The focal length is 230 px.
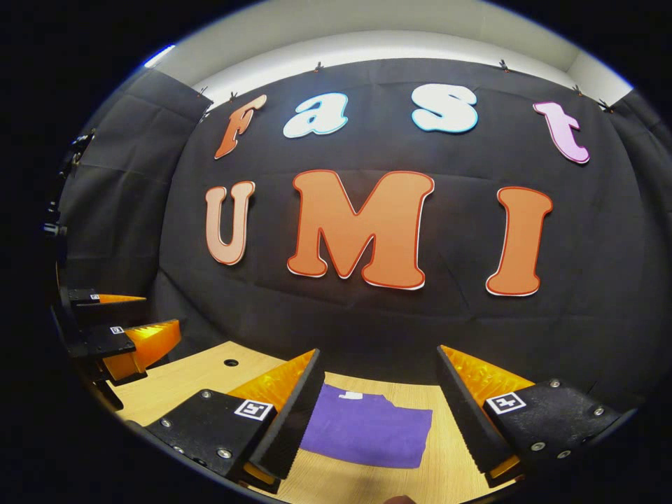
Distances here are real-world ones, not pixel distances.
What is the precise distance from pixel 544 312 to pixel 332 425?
2.027ft

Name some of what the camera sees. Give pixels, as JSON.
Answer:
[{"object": "purple garment", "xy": [369, 434]}]

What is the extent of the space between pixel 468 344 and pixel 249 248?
68.7cm

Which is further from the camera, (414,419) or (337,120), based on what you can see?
(337,120)

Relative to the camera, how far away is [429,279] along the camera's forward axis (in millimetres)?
470

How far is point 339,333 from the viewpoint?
0.587m

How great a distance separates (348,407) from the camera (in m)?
0.447

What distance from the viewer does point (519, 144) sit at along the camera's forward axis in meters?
0.346

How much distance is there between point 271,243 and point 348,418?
0.555 m

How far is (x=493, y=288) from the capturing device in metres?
0.419

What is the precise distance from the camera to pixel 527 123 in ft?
1.052

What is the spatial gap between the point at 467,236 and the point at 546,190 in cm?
25.8

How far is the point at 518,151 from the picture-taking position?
1.151 ft

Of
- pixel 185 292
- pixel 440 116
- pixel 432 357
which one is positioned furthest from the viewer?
pixel 185 292

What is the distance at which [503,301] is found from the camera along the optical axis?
414mm

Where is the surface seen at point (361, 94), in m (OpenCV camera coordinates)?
(0.048, -0.509, 0.488)

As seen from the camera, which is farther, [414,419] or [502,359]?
[502,359]

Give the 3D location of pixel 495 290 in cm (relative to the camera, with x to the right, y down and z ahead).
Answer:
(36.4, 10.2, 41.9)
